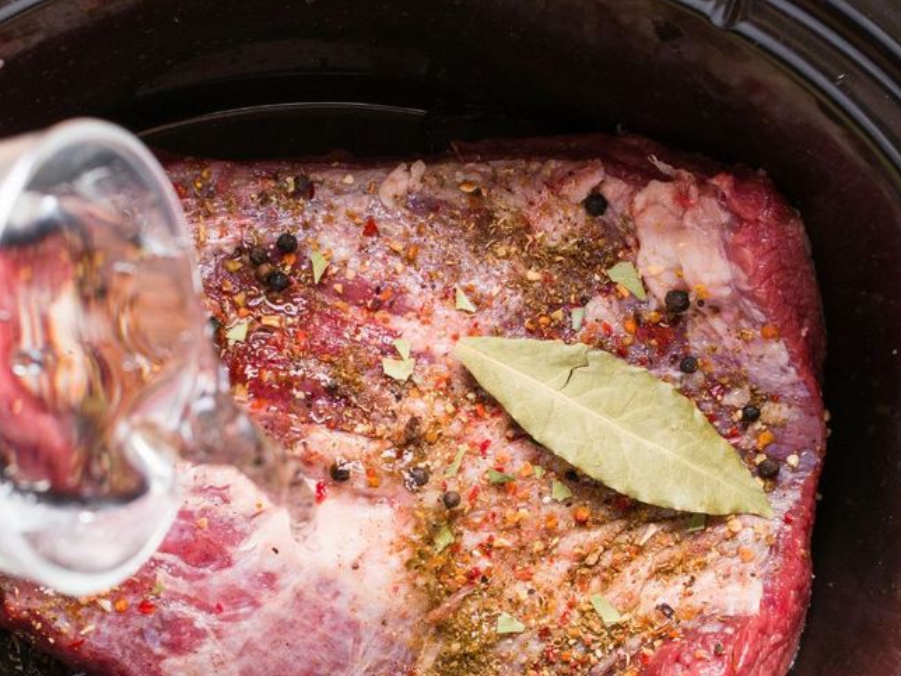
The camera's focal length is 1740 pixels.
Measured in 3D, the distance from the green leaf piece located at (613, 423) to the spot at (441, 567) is 5.5 cm.
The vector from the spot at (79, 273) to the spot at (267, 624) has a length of 13.2 cm.
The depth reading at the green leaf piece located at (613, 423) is 42.3 cm.
